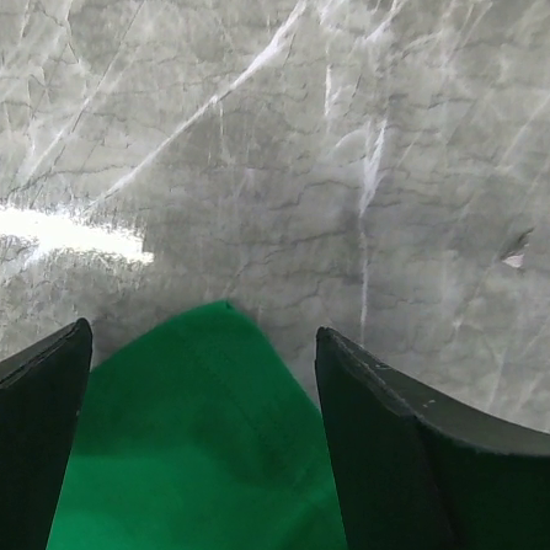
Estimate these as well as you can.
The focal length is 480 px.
Seen from the camera, the green cloth at (199, 471) lies at a depth of 6.4 inches.
